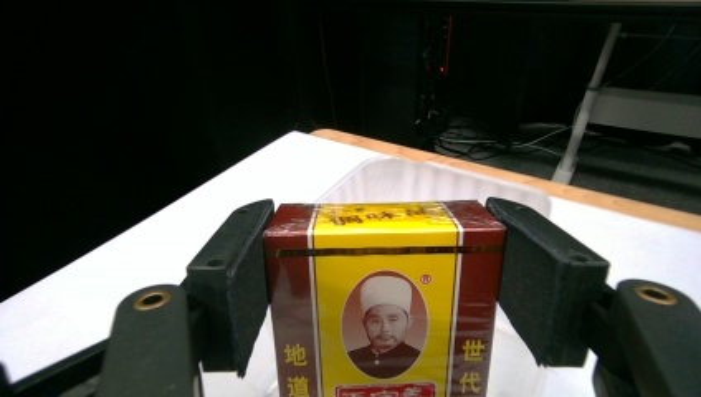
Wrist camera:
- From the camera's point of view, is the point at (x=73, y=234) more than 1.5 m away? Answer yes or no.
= No
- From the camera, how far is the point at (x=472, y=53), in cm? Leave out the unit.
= 171.9
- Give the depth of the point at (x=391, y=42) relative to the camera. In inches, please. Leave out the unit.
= 55.7
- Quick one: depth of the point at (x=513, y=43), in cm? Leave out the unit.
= 151.0
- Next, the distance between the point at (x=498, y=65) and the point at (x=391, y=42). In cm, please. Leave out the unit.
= 53.7
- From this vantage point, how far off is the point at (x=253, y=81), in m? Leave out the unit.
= 1.153
